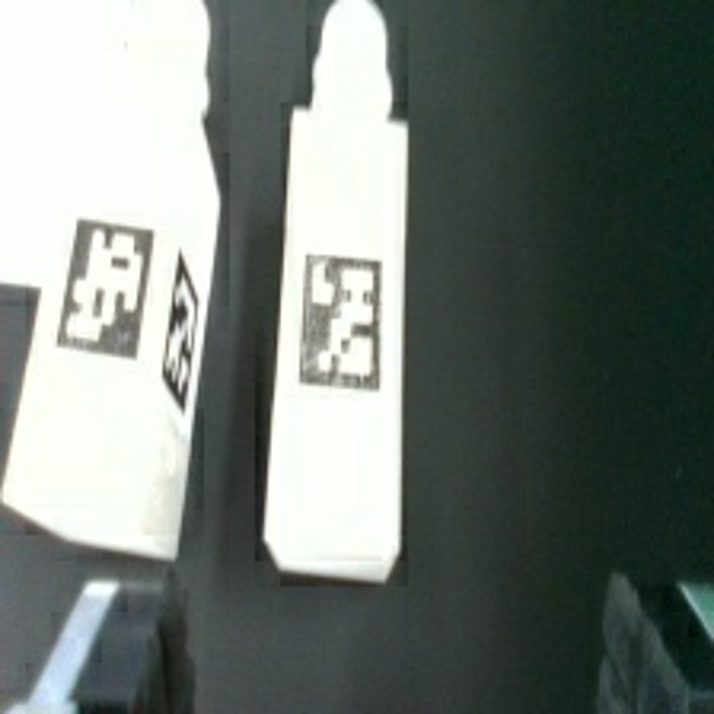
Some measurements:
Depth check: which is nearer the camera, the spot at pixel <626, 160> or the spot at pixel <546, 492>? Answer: spot at pixel <546, 492>
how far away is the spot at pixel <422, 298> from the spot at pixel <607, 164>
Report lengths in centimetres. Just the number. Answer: 6.9
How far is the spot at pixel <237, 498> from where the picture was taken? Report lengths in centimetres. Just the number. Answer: 13.9
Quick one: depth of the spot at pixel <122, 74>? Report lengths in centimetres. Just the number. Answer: 13.1
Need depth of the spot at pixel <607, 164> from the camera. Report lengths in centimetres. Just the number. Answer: 16.7
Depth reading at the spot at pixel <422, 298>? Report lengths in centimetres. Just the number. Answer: 15.4
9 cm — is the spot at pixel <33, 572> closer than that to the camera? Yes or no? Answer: No
